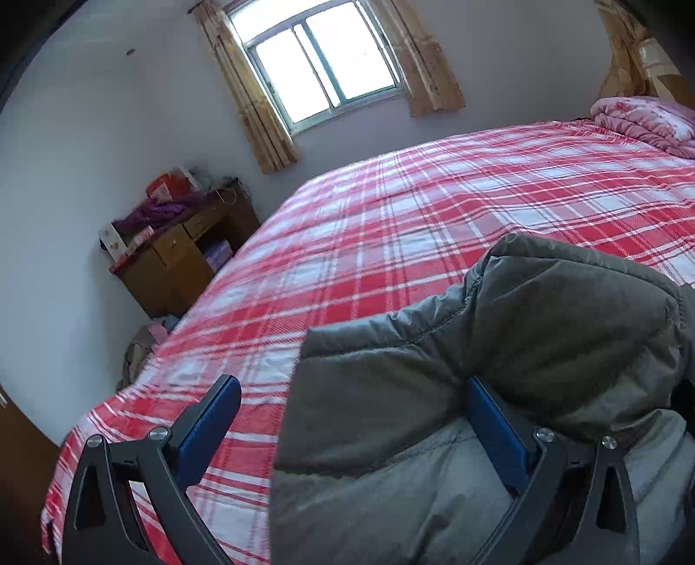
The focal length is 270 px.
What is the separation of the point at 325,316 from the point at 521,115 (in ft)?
6.912

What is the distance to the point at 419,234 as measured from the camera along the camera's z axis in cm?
35.9

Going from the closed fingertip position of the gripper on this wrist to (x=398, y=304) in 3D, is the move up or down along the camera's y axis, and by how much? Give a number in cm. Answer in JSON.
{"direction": "up", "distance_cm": 2.9}

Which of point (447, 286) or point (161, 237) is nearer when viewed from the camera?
point (447, 286)

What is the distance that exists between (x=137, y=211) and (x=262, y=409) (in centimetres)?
183.0

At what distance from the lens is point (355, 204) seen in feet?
1.911

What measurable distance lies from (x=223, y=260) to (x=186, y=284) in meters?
0.441

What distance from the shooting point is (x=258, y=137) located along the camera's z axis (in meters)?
1.717

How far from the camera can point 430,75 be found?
125.4cm

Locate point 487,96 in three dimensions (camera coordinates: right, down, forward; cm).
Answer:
(97.1, -142.1, 129.2)

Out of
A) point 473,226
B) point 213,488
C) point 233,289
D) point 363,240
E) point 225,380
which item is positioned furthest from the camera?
point 233,289

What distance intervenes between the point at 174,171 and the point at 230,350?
7.260 feet

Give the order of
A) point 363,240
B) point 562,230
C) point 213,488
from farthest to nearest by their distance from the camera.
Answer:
point 363,240 → point 562,230 → point 213,488

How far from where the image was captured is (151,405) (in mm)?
295

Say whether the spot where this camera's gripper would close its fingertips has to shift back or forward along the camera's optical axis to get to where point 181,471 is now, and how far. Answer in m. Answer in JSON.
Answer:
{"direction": "back", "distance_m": 0.074}

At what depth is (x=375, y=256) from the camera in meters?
0.360

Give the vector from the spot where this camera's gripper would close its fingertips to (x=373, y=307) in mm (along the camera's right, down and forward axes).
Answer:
(25, -26, 146)

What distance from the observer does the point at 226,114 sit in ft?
5.468

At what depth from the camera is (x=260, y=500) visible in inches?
5.87

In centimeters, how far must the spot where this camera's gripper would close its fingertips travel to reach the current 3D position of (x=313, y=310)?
19.2

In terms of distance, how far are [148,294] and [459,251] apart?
188.4 centimetres

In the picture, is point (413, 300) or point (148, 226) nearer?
point (413, 300)

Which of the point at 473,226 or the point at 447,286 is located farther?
the point at 473,226

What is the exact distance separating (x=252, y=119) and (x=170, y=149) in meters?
1.033

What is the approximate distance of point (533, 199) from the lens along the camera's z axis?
316 mm

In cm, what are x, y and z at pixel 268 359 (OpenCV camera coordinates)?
(-8.8, 6.6, 27.7)

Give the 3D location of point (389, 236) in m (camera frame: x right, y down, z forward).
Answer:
(0.060, -0.092, 0.388)
